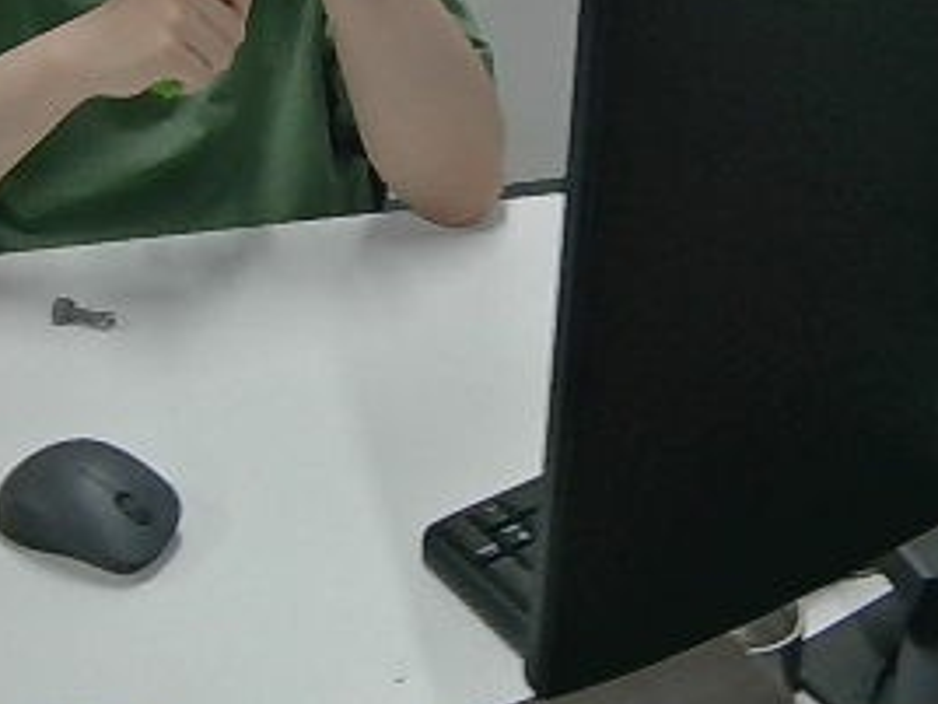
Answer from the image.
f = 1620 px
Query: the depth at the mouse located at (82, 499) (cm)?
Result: 84.1cm
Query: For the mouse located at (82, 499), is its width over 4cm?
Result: yes
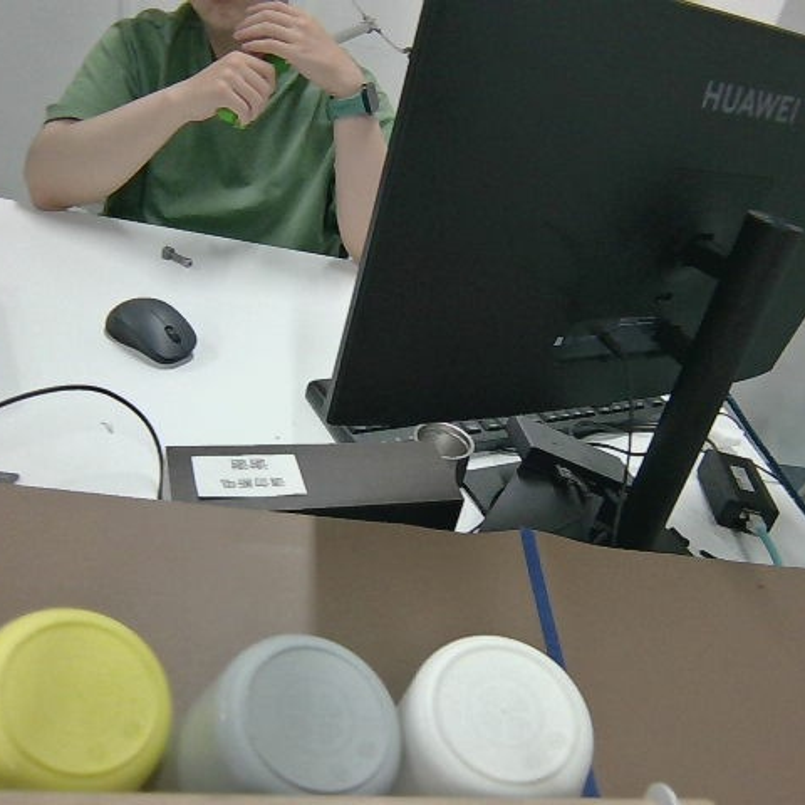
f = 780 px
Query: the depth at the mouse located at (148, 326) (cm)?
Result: 81.7cm
